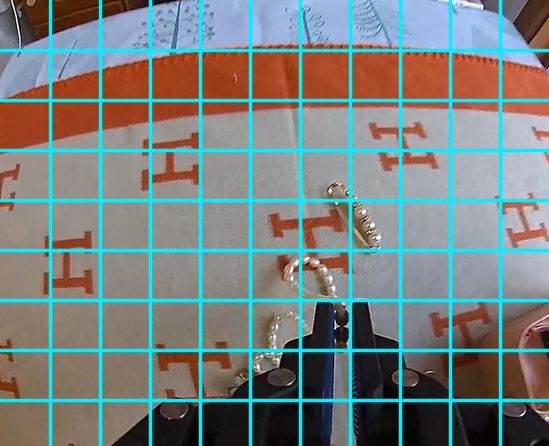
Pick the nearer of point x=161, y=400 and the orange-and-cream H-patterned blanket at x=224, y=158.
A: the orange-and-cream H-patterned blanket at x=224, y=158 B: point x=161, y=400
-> B
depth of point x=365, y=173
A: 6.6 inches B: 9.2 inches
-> B
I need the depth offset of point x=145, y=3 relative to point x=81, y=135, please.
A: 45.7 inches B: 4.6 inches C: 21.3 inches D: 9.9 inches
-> C
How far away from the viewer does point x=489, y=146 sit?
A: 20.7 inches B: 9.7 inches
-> B
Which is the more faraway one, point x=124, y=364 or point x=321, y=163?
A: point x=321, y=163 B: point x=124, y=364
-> A
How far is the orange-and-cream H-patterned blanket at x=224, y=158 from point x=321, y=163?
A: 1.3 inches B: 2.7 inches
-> B
